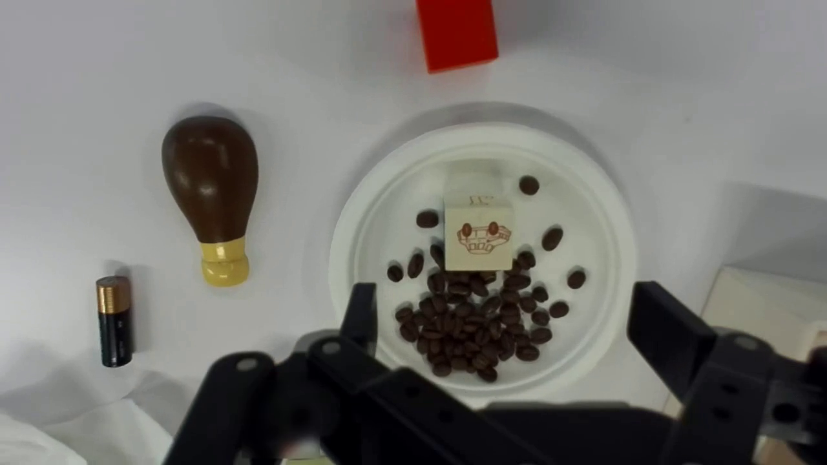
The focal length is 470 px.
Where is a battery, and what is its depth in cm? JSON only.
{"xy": [115, 322], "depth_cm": 24.8}
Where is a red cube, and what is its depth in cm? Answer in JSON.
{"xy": [457, 36], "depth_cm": 18.4}
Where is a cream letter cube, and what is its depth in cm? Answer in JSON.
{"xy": [479, 237], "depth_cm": 20.7}
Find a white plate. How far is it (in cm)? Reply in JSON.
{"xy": [353, 245], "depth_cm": 23.5}
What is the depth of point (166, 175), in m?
0.221
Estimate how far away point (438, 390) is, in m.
0.093
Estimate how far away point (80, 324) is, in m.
0.263
